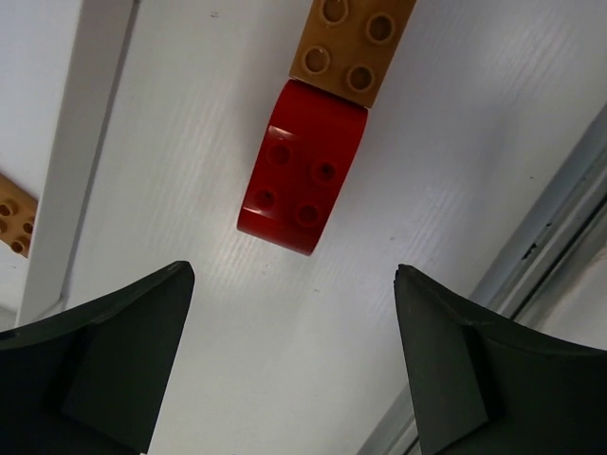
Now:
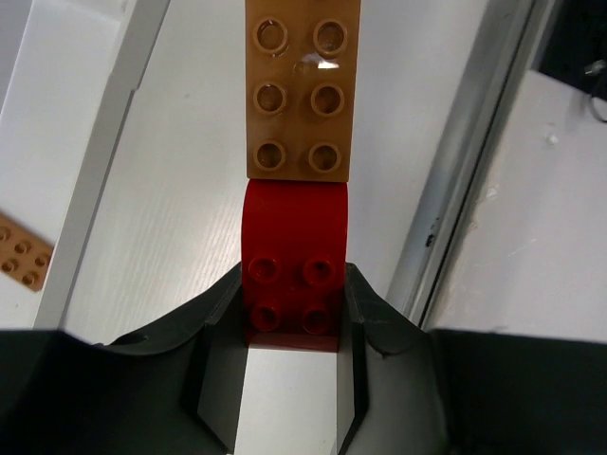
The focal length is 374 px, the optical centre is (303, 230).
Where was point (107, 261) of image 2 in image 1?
[110, 231]
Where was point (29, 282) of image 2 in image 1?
[20, 249]
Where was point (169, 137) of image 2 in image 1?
[186, 77]
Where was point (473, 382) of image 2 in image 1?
on the gripper
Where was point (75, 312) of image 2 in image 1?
[77, 282]
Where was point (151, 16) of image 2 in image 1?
out of view
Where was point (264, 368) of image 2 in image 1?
[288, 371]
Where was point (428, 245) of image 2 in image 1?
[526, 257]
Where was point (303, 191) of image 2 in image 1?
moved
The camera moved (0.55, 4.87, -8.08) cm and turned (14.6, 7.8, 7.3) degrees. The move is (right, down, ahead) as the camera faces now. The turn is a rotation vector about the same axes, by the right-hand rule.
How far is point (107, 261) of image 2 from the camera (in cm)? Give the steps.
Same point in image 1: (110, 231)
Lens distortion: small
With the camera's turn undone = (110, 231) rotated by (-14.6, -7.8, -7.3) degrees = (38, 365)
Disparity in y = 365 - 261 = 104 px
Pixels from centre = 365 - 230 = 135 px
Depth = (focal length * move down - pixels from centre * move ahead) / disparity = (374 * 4.87 - 135 * (-8.08)) / 104 = (1821.38 - (-1090.8)) / 104 = 2912.18 / 104 = 28.0 cm
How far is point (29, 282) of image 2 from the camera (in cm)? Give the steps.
Same point in image 1: (20, 249)
Lens distortion: small
With the camera's turn undone = (20, 249) rotated by (-14.6, -7.8, -7.3) degrees = (-81, 405)
Disparity in y = 405 - 282 = 123 px
Pixels from centre = 405 - 230 = 175 px
Depth = (focal length * move down - pixels from centre * move ahead) / disparity = (374 * 4.87 - 175 * (-8.08)) / 123 = (1821.38 - (-1414)) / 123 = 3235.38 / 123 = 26.3 cm
